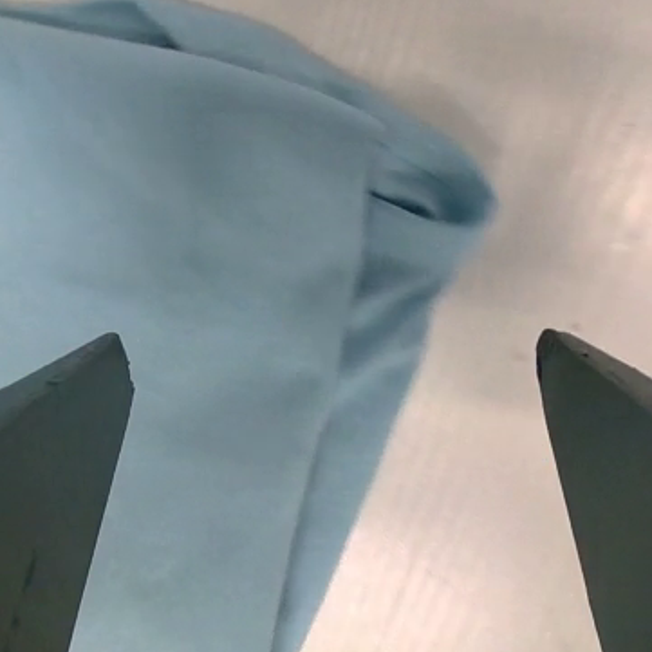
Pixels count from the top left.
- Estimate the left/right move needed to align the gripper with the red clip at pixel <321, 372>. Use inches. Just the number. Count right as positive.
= No red clip visible.
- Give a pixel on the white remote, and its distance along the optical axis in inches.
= No white remote visible.
